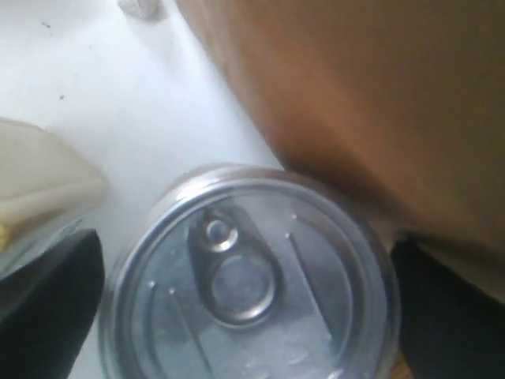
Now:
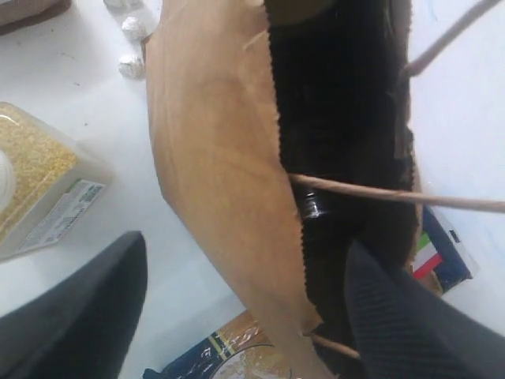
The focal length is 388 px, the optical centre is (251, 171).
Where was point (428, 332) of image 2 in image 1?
on the gripper
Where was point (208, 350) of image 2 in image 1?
out of view
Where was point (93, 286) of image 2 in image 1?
on the gripper
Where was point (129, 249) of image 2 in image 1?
on the gripper
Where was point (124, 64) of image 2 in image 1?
out of view
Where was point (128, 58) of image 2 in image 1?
out of view
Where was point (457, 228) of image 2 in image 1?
out of view
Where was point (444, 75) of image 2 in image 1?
out of view
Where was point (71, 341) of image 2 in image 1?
on the gripper
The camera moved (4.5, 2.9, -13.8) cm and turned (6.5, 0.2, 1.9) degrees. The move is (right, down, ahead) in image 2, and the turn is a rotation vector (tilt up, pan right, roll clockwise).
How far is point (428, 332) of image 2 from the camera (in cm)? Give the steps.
In image 1: it moves with the camera, so can't triangulate
Depth by eye ≈ 8.2 cm
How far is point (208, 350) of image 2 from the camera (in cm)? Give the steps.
In image 1: out of view, so can't triangulate
Depth by eye ≈ 32.0 cm
